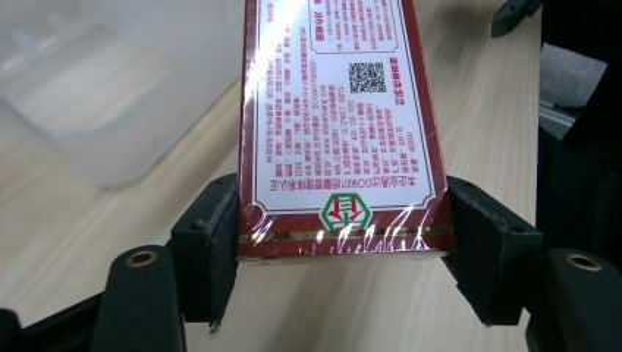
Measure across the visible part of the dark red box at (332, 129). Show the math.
Actual size ≈ 5.6 cm
Edge pixels: (241, 129), (434, 129)
Apparent size = 434 − 241 = 193 px
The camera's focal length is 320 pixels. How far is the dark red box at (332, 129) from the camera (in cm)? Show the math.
Depth = focal length × actual size / apparent size = 320 × 5.6 / 193 = 9.3 cm
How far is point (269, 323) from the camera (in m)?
0.146
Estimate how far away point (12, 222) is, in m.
0.156
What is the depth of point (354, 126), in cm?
9.2
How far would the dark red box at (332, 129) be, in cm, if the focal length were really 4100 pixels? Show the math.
Depth = focal length × actual size / apparent size = 4100 × 5.6 / 193 = 119.0 cm
